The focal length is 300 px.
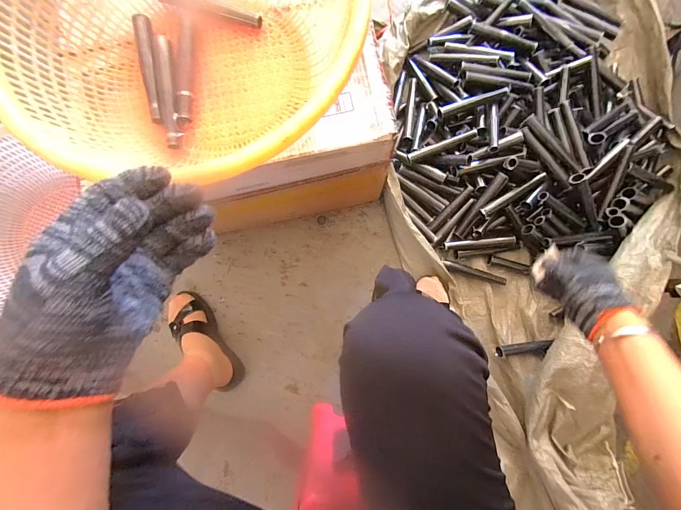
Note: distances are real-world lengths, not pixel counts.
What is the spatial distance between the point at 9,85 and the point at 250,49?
26.9 cm

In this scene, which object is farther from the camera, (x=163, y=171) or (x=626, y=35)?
(x=626, y=35)

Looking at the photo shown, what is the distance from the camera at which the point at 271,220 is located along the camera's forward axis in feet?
2.325

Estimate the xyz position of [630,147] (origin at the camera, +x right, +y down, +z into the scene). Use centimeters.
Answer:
(56.5, -21.0, 58.0)

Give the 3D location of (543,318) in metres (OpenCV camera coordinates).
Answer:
(0.452, 0.141, 0.661)

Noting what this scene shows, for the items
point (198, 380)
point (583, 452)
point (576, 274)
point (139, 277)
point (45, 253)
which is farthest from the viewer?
point (583, 452)

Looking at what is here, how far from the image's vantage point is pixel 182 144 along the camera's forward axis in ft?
1.323

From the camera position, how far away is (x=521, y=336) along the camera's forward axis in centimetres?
65.6

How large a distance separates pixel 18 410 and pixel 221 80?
1.370 ft

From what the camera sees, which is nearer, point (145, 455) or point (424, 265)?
point (145, 455)

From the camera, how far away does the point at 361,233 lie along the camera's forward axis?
0.686 m

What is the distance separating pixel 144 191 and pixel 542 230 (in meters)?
0.714

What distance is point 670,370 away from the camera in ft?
0.961

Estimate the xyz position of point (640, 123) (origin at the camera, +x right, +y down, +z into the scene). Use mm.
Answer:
(641, -281, 635)

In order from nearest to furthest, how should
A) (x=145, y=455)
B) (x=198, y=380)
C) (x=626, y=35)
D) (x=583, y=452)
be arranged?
1. (x=145, y=455)
2. (x=198, y=380)
3. (x=583, y=452)
4. (x=626, y=35)

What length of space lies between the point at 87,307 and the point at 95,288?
0.036 ft

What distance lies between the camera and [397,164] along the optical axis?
2.177ft

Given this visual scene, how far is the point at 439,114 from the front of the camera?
608 millimetres

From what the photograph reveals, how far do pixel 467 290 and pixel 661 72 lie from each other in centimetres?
62.9

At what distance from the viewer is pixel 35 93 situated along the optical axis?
327 millimetres

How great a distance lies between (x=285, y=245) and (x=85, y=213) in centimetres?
50.3

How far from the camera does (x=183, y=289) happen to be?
2.278 ft

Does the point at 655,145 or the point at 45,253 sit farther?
the point at 655,145
